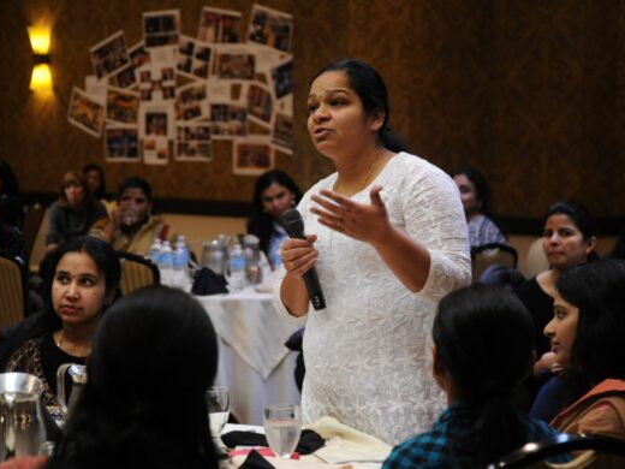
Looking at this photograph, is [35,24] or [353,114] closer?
[353,114]

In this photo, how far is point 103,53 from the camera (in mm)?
10355

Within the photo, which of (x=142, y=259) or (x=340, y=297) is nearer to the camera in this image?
(x=340, y=297)

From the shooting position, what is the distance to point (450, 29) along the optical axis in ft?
23.9

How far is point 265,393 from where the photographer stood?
5.48m

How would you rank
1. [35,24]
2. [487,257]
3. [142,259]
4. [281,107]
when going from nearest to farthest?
1. [142,259]
2. [487,257]
3. [281,107]
4. [35,24]

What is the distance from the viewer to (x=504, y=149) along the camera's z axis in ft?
24.4

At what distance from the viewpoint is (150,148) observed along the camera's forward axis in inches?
394

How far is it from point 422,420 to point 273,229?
4039mm

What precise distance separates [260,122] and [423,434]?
24.1 ft

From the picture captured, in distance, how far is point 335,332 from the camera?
2754 millimetres

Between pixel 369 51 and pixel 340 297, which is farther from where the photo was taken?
pixel 369 51

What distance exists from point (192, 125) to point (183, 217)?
812 millimetres

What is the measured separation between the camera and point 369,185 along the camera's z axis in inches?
109

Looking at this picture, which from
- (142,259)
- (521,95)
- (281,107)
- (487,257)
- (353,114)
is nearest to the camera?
(353,114)

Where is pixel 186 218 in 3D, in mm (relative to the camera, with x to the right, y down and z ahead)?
(-1107, -143, 9735)

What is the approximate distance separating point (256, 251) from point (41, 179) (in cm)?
568

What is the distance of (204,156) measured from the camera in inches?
377

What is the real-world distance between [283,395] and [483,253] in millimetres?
1493

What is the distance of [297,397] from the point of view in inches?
217

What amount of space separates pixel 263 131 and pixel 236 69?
591 mm

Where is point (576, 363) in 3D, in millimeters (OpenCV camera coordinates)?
(603, 295, 2529)

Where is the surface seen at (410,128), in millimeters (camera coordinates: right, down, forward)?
(644, -700, 7274)
